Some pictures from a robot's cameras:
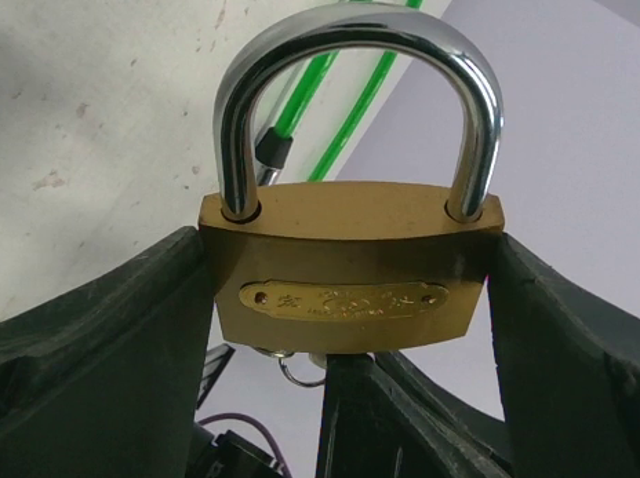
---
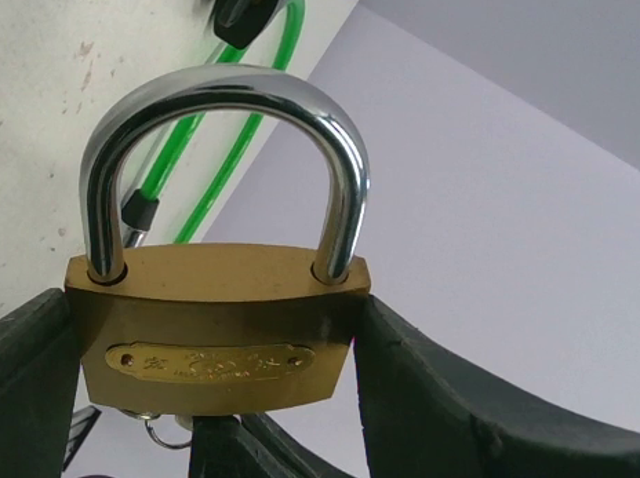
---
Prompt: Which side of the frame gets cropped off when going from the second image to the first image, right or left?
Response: right

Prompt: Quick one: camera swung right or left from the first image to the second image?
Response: right

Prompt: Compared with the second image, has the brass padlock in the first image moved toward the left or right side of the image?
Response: right

